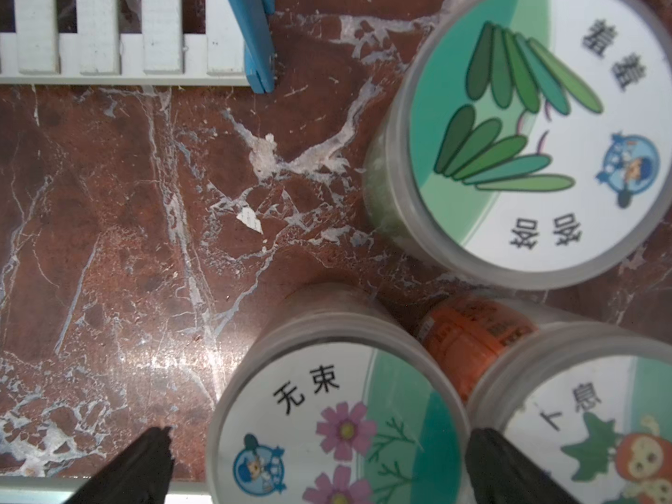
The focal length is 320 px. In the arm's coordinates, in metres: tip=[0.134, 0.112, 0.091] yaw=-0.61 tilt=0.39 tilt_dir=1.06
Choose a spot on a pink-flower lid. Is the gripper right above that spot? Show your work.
Pink-flower lid: pixel (336, 440)
Going straight down, the gripper lands at: (320, 435)
Gap right in the picture ~ 0.004 m
Gap up in the picture ~ -0.001 m
Picture right, in the arm's axes = (cos(yaw), sin(yaw)) = (cos(-0.61), sin(-0.61)) = (0.820, -0.573)
Picture up, in the arm's axes = (-sin(yaw), cos(yaw)) = (0.573, 0.820)
Move = gap right * picture right + gap up * picture up = 0.004 * (0.820, -0.573) + (-0.001) * (0.573, 0.820) = (0.003, -0.003) m
New position = tip + move = (0.134, 0.112) + (0.003, -0.003) = (0.137, 0.109) m
Distance to move = sqrt(0.003**2 + (-0.003)**2) = 0.004 m
Lined up (within 0.02 m)? 0.004 < 0.02, so yes
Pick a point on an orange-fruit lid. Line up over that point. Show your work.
Orange-fruit lid: pixel (609, 445)
Going straight down, the gripper lands at: (320, 435)
Gap right in the picture ~ 0.088 m
Gap up in the picture ~ -0.001 m
Picture right, in the arm's axes = (cos(yaw), sin(yaw)) = (cos(-0.61), sin(-0.61)) = (0.820, -0.573)
Picture up, in the arm's axes = (-sin(yaw), cos(yaw)) = (0.573, 0.820)
Move = gap right * picture right + gap up * picture up = 0.088 * (0.820, -0.573) + (-0.001) * (0.573, 0.820) = (0.072, -0.051) m
New position = tip + move = (0.134, 0.112) + (0.072, -0.051) = (0.206, 0.061) m
Distance to move = sqrt(0.072**2 + (-0.051)**2) = 0.088 m
Lined up before moving (within 0.02 m)? 0.088 >= 0.02, so no
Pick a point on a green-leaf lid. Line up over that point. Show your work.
Green-leaf lid: pixel (546, 137)
Going straight down, the gripper lands at: (320, 435)
Gap right in the picture ~ 0.063 m
Gap up in the picture ~ 0.084 m
Picture right, in the arm's axes = (cos(yaw), sin(yaw)) = (cos(-0.61), sin(-0.61)) = (0.820, -0.573)
Picture up, in the arm's axes = (-sin(yaw), cos(yaw)) = (0.573, 0.820)
Move = gap right * picture right + gap up * picture up = 0.063 * (0.820, -0.573) + 0.084 * (0.573, 0.820) = (0.100, 0.033) m
New position = tip + move = (0.134, 0.112) + (0.100, 0.033) = (0.234, 0.145) m
Distance to move = sqrt(0.100**2 + 0.033**2) = 0.105 m
Lined up before moving (within 0.02 m)? 0.105 >= 0.02, so no
